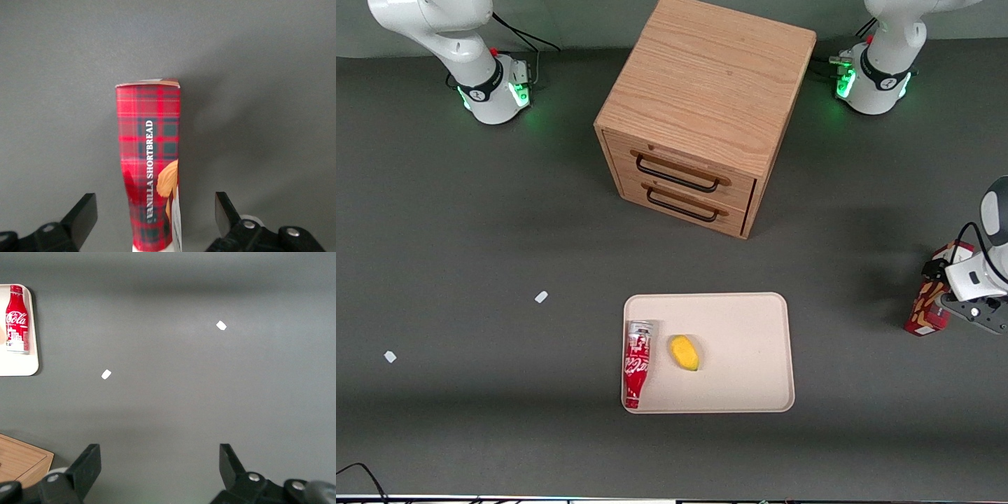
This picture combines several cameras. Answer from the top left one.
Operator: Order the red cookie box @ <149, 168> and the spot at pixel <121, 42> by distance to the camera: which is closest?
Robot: The red cookie box @ <149, 168>
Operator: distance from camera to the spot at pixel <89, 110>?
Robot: 22 centimetres
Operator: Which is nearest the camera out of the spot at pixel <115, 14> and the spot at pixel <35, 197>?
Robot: The spot at pixel <115, 14>
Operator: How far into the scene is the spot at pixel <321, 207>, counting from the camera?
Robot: 26 centimetres
